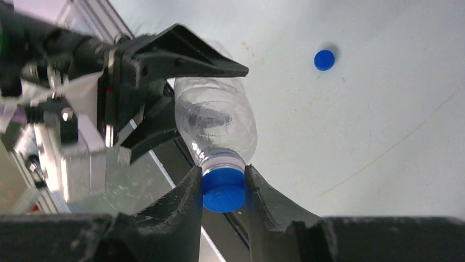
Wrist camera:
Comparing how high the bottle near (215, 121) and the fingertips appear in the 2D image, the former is higher.
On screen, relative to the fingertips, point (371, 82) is higher.
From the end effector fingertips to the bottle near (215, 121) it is 4 centimeters.
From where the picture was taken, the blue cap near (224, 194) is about 14 centimeters away.
